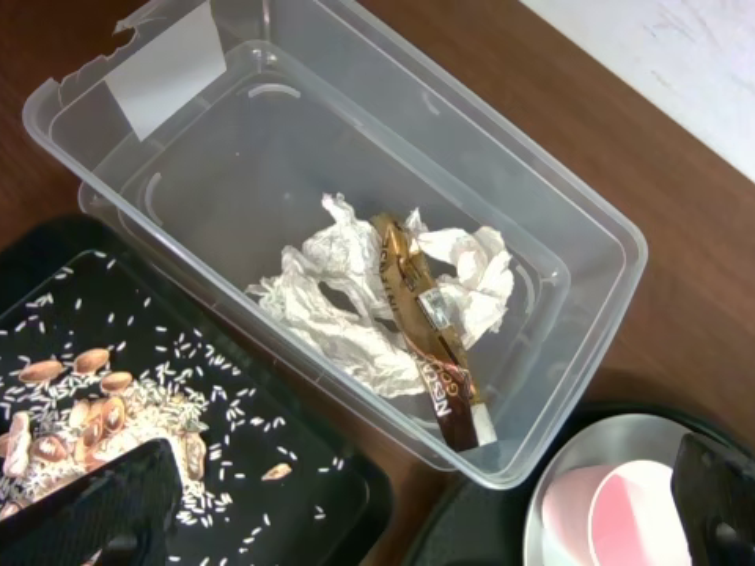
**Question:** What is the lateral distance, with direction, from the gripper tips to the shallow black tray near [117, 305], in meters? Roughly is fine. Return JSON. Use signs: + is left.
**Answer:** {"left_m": 0.20}

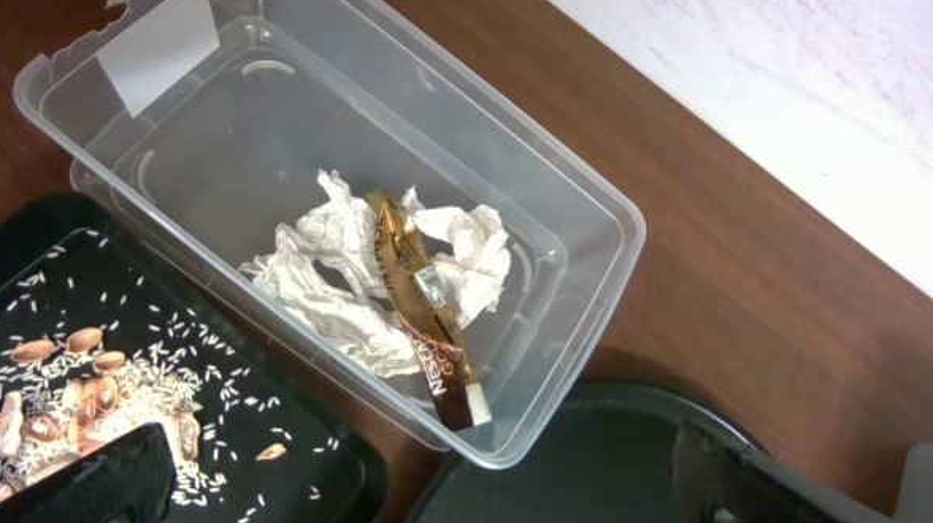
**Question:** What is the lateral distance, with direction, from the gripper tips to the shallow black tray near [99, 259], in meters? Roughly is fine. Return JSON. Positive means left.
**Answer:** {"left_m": 0.21}

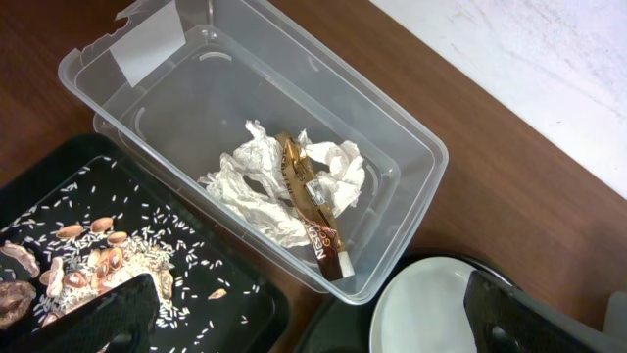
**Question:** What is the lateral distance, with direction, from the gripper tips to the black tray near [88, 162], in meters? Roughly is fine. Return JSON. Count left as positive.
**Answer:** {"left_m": 0.23}

